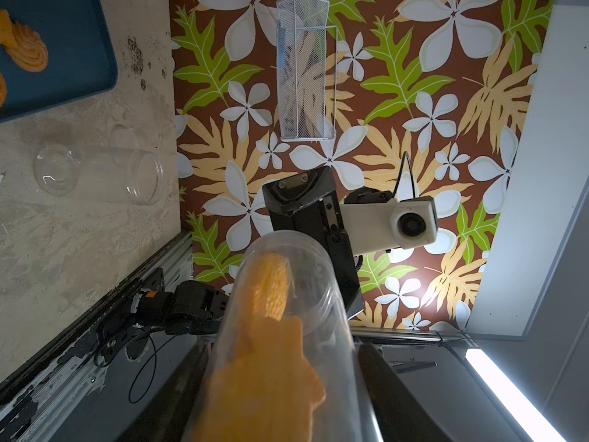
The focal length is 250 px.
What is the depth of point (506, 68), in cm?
63.8
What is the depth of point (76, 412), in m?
0.359
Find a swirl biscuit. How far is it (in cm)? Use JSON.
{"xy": [28, 50], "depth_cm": 25.3}
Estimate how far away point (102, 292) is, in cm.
40.4
